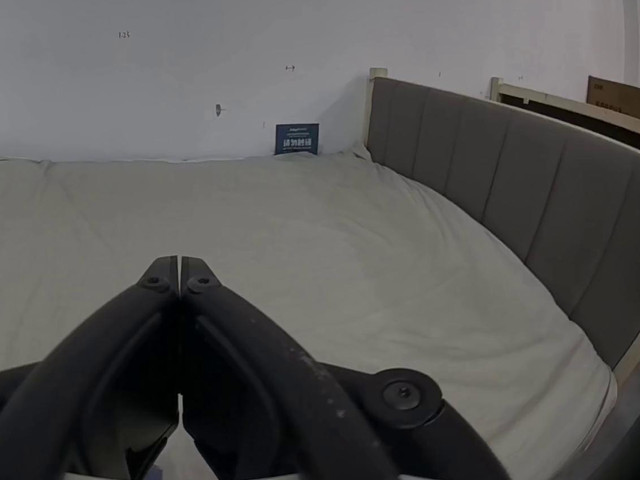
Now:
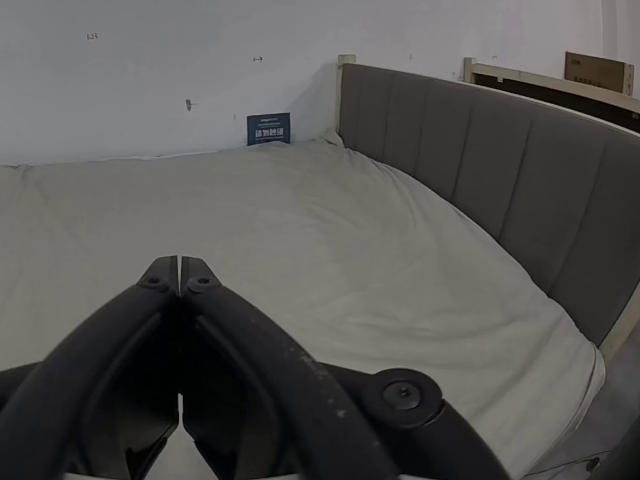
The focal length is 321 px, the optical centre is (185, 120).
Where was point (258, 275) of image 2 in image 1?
[290, 287]
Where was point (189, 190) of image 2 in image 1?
[218, 197]
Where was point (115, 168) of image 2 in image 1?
[141, 169]
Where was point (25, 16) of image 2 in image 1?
[56, 10]
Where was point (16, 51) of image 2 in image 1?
[45, 45]
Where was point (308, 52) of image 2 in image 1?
[340, 63]
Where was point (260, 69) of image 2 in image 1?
[292, 78]
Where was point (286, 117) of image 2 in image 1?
[315, 128]
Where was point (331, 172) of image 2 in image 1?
[360, 186]
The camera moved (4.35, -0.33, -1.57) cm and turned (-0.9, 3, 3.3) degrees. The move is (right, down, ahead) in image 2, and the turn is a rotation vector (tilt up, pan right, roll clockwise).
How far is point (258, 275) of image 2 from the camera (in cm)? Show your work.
In image 1: (290, 287)
Lens distortion: too large to triangulate
Depth by eye ≈ 51.6 cm
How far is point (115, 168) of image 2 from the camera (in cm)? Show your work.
In image 1: (141, 169)
Lens distortion: small
Corrected for the turn = (141, 169) rotated by (0.9, -3, -3.3) degrees = (127, 167)
Shift in x = 127 - 115 = 12 px
Pixels from centre = 127 - 185 = -58 px
Depth = (focal length * move right - pixels from centre * move ahead) / shift = (321 * 4.35 - (-58) * (-1.57)) / 12 = (1396.35 - 91.06) / 12 = 1305.29 / 12 = 108.8 cm
